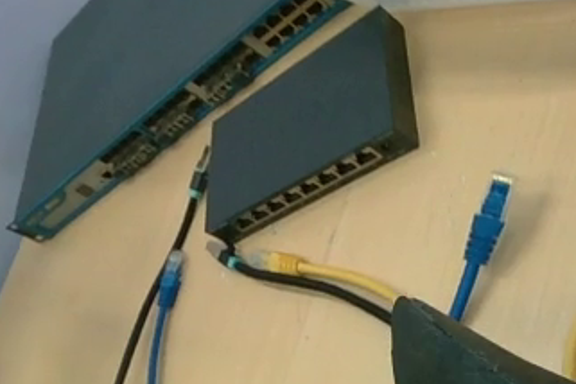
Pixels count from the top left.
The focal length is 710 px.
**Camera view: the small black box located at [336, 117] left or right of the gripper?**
Right.

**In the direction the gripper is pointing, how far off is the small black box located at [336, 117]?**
9.3 in.

